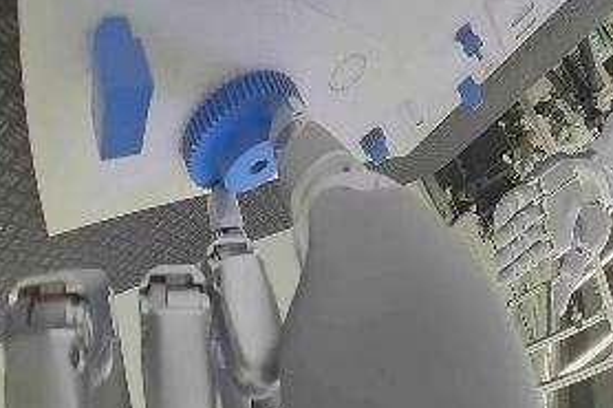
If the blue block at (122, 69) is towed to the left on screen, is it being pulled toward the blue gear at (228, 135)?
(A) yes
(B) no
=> (B) no
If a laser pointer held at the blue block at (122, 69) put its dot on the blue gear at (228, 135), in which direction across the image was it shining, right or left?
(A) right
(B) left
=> (A) right
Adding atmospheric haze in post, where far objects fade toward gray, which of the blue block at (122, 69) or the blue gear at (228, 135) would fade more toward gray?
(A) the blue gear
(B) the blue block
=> (A) the blue gear
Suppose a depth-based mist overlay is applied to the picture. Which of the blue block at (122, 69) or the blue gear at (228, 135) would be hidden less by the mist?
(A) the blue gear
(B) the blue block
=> (B) the blue block
